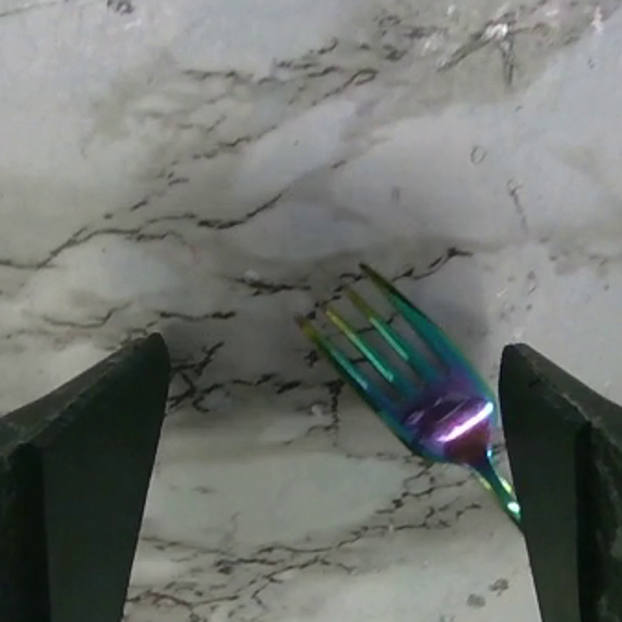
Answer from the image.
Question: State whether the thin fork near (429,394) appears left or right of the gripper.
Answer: right

